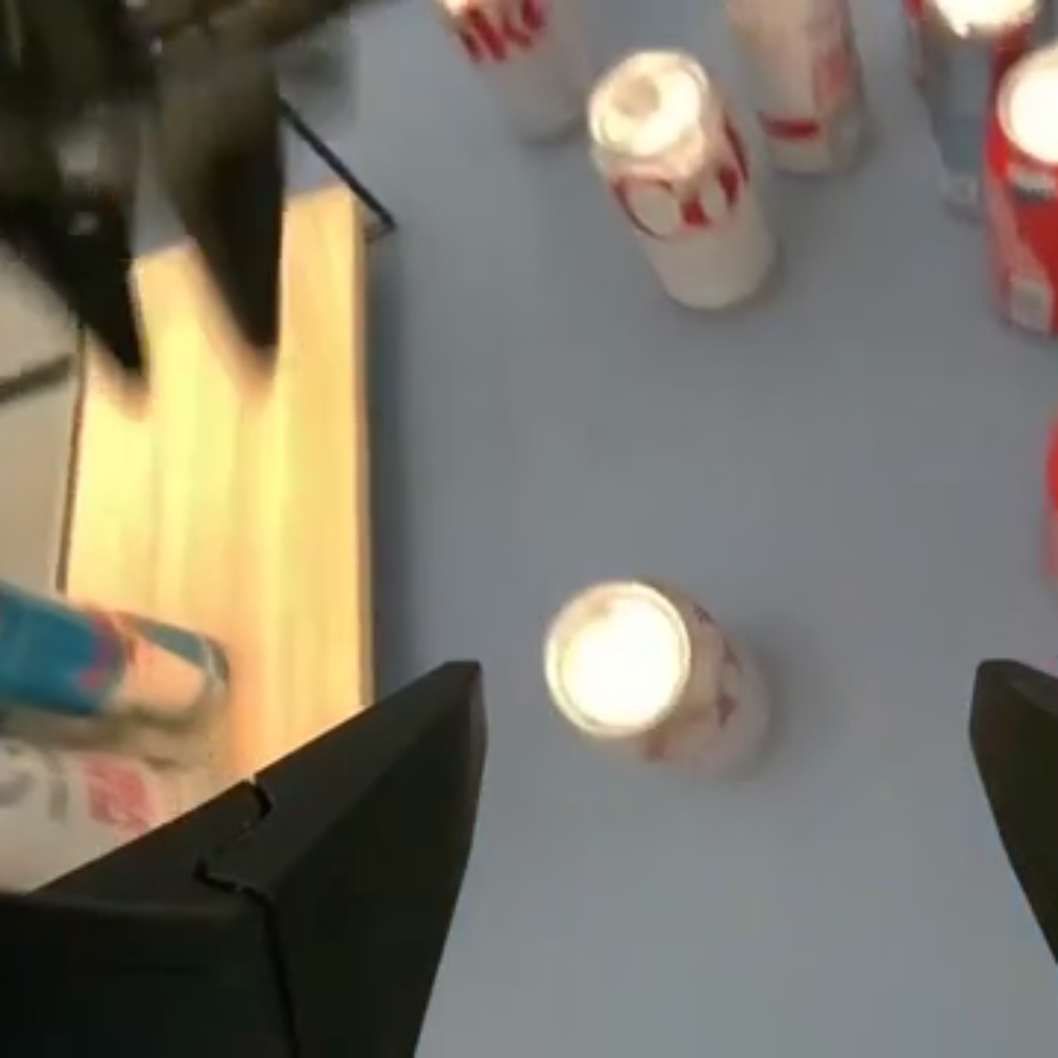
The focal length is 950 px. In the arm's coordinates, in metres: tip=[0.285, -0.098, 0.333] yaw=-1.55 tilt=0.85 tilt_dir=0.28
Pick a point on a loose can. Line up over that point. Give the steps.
Loose can: at (633, 674)
Spot straight below the gripper: (896, 921)
Gap right in the picture ≈ -0.070 m
Gap up in the picture ≈ 0.069 m
Picture right, in the arm's axes = (cos(yaw), sin(yaw)) = (cos(-1.55), sin(-1.55)) = (0.021, -1.000)
Picture up, in the arm's axes = (-sin(yaw), cos(yaw)) = (1.000, 0.021)
Move = gap right × picture right + gap up × picture up = -0.070 × (0.021, -1.000) + 0.069 × (1.000, 0.021) = (0.068, 0.071) m
Goal = tip + move = (0.285, -0.098) + (0.068, 0.071) = (0.353, -0.027) m
Length of the move = √(0.068² + 0.071²) = 0.098 m
Lined up before the move (within 0.02 m)? 0.098 ≥ 0.02, so no
